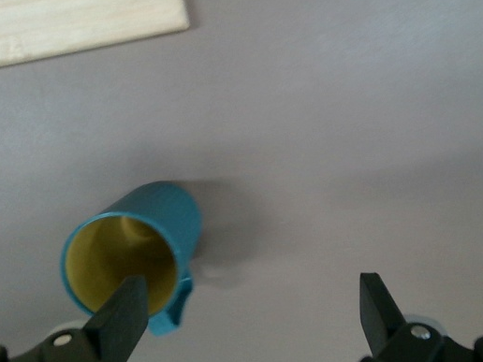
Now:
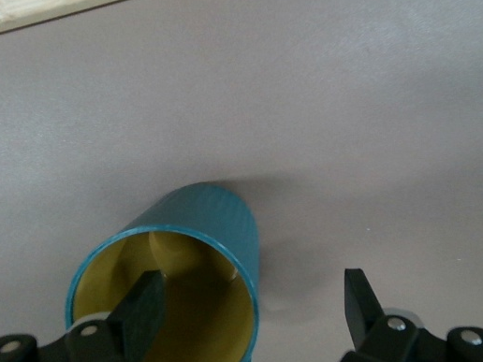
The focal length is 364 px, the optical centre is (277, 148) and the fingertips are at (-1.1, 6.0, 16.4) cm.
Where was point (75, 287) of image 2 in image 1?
[66, 251]
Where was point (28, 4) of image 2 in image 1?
[41, 47]
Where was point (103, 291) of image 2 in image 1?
[86, 254]
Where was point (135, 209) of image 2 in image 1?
[112, 197]
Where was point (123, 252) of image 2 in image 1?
[100, 227]
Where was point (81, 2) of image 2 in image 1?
[80, 47]
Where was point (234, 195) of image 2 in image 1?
[184, 192]
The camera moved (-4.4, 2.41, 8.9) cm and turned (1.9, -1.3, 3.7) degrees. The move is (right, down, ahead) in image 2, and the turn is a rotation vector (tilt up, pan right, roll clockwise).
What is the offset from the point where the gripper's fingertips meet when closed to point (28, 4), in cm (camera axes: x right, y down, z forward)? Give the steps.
Same point in image 1: (41, 47)
Lens distortion: small
Corrected for the turn = (41, 47) rotated by (-1.9, 1.3, -3.7) degrees = (49, 76)
Disparity in y = 76 − 4 = 72 px
Pixels from centre = 76 − 148 = -72 px
Depth = (focal length × move down − pixels from centre × move ahead) ÷ disparity = (364 × 2.41 − (-72) × 8.9) ÷ 72 = (877.24 − (-640.8)) ÷ 72 = 1518.04 ÷ 72 = 21.1 cm
Right of the camera ≈ -14.6 cm
Down from the camera ≈ -8.5 cm
From the fingertips = (right, down, depth) − fingertips = (-14.6, -8.5, 21.1) − (-1.1, 6.0, 16.4) = (-13.5, -14.5, 4.7) cm
Would closing now pinch that exact spot? no
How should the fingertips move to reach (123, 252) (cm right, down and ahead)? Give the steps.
Same point in image 1: (100, 227)
Lens distortion: small
Corrected for the turn = (100, 227) rotated by (-1.9, 1.3, -3.7) degrees = (115, 250)
Disparity in x = 115 − 123 = -8 px, too small to triangulate
Estimated depth ≈ 20.5 cm
Right of the camera = (x − centre x) × depth ÷ focal length = (123 − 277) × 20.5 ÷ 364 = -8.7 cm
Down from the camera = (y − centre y) × depth ÷ focal length = (252 − 148) × 20.5 ÷ 364 = 5.9 cm
From the fingertips = (right, down, depth) − fingertips = (-8.7, 5.9, 20.5) − (-1.1, 6.0, 16.4) = (-7.6, -0.1, 4.1) cm
Would closing now pinch that exact spot? no
